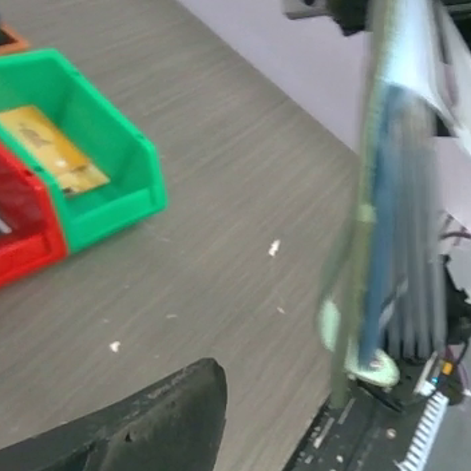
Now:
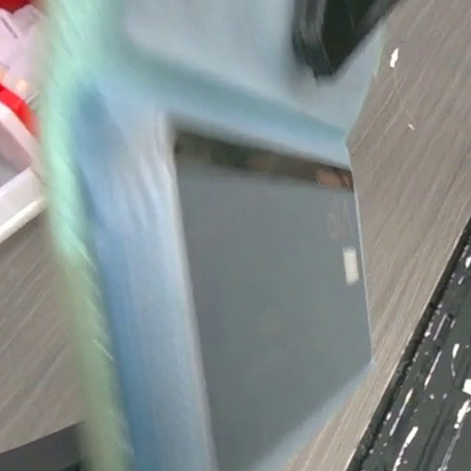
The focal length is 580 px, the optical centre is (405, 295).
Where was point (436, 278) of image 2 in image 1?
[286, 456]
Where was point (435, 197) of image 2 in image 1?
[294, 378]
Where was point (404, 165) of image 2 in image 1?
[270, 344]
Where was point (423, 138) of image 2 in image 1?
[290, 322]
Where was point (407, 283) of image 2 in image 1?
[257, 458]
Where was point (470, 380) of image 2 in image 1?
out of view
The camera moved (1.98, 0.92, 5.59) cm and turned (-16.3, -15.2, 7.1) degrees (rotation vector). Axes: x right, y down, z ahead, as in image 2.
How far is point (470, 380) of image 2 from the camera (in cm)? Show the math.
Same point in image 1: out of view, so can't triangulate
Depth by eye ≈ 50.6 cm
